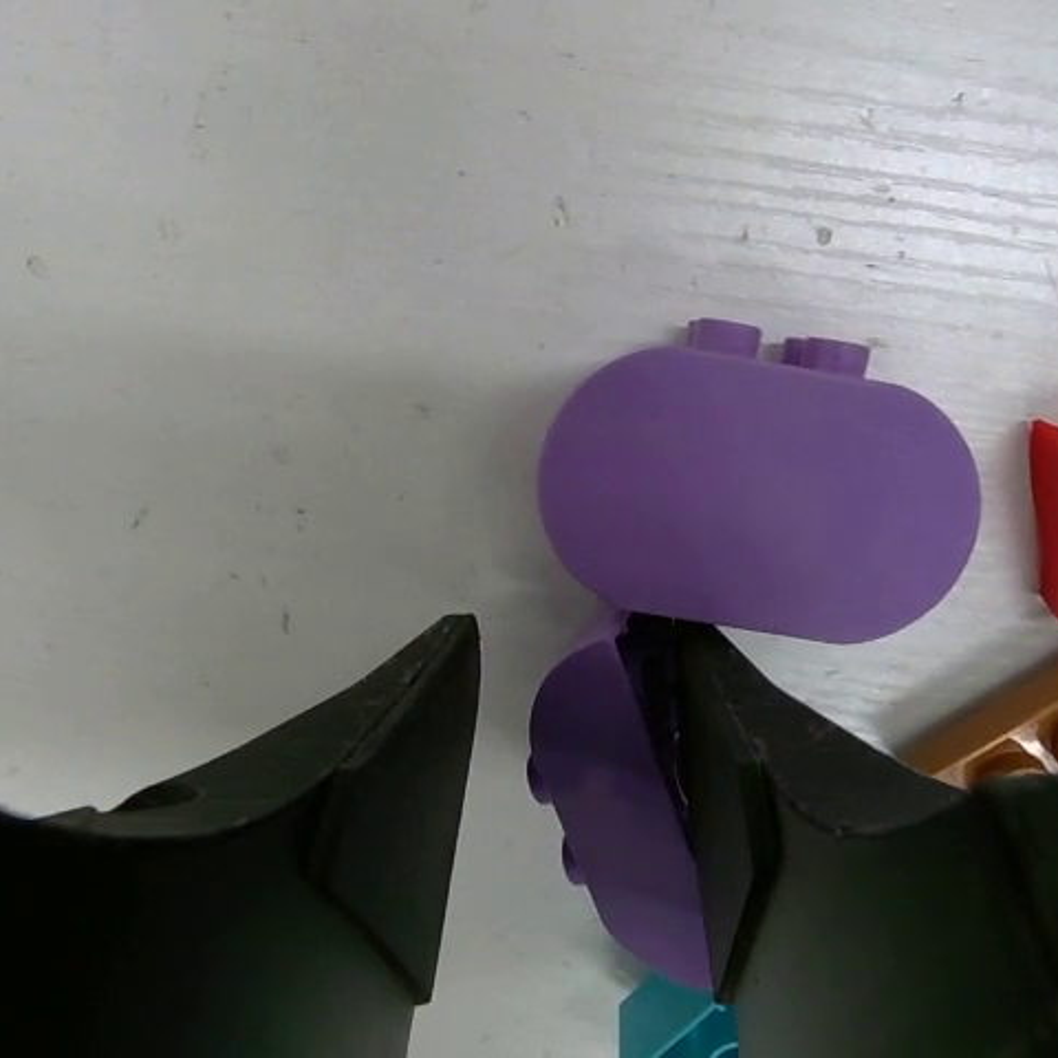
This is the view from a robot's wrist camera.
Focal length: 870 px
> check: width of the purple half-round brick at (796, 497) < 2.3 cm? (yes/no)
no
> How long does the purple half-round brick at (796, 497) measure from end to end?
6.4 cm
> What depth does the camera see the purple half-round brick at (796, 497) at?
12.5 cm
